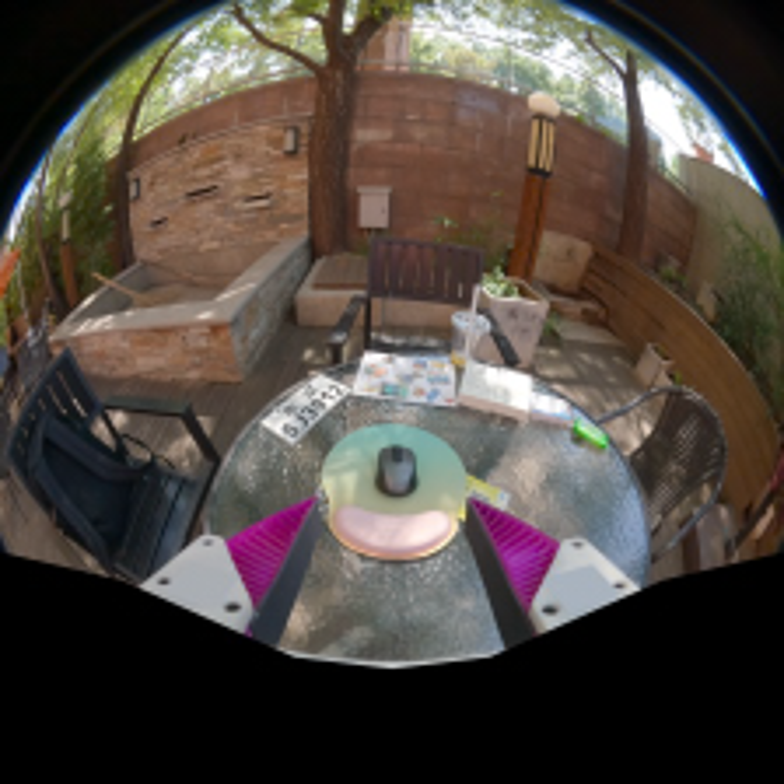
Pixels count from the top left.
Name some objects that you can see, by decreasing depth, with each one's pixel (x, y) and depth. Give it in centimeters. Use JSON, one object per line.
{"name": "green object", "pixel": [495, 281], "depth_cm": 180.7}
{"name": "stone planter", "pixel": [519, 320], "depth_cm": 176.1}
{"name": "black chair", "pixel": [397, 267], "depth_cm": 120.4}
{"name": "sticker sheet", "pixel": [411, 379], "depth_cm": 65.6}
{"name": "white book", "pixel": [484, 386], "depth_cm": 61.3}
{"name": "sticker sheet", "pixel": [316, 397], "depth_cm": 59.3}
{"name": "green object", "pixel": [582, 428], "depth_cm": 55.0}
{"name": "black computer mouse", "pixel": [397, 467], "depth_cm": 44.2}
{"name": "green mouse pad", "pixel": [369, 523], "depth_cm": 38.6}

